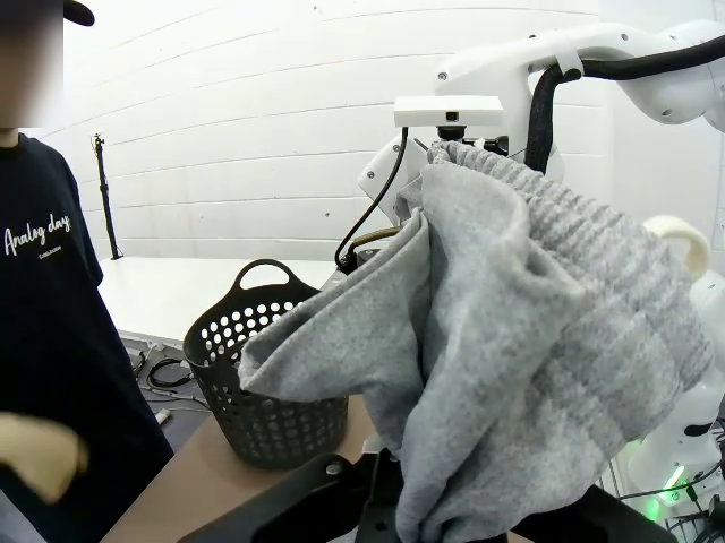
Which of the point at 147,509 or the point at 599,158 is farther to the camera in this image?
the point at 599,158

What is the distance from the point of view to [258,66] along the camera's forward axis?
5.285ft

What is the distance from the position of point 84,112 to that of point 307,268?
1.83 meters

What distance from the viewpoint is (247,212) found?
185.9 cm

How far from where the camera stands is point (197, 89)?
5.600 feet

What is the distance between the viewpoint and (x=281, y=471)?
0.54m

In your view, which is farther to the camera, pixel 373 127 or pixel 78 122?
pixel 78 122

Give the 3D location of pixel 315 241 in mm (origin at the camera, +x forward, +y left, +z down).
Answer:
(1819, 206, -154)

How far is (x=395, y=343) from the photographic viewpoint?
92mm

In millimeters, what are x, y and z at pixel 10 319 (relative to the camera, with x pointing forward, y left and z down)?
(345, 405, 50)

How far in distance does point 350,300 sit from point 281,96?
1.77 metres

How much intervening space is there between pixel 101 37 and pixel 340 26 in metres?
1.44

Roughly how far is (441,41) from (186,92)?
1.20 metres

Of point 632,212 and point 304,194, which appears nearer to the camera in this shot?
point 632,212

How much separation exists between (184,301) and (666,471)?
49.14 inches

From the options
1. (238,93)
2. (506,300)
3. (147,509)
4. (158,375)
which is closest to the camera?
(506,300)

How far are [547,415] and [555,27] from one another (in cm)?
174.9

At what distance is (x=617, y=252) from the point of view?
70mm

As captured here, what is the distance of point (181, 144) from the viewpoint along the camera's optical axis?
1.82m

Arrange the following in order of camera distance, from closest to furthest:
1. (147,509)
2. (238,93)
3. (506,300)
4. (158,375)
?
(506,300)
(147,509)
(238,93)
(158,375)

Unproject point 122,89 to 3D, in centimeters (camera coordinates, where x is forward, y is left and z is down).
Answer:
(179.1, 129.1, -100.7)

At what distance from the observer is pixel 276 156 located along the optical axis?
173.4 cm

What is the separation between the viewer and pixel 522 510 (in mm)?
64
